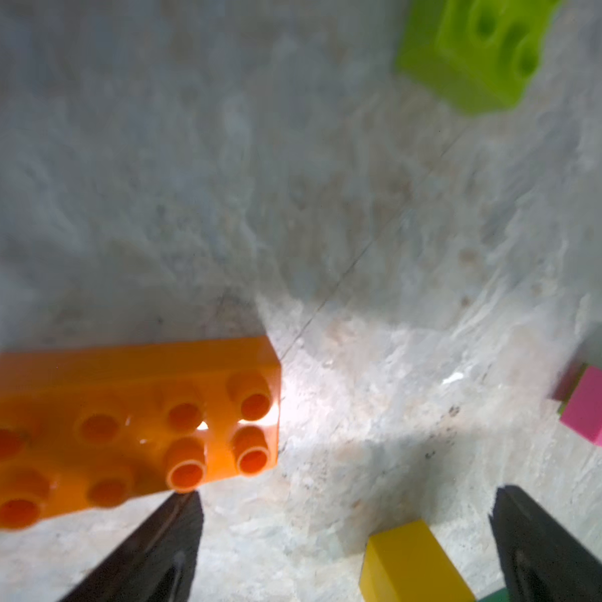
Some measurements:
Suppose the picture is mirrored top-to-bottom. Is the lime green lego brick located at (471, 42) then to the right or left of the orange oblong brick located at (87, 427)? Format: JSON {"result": "right"}
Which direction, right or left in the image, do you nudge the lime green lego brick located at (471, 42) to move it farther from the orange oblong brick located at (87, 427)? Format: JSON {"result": "right"}
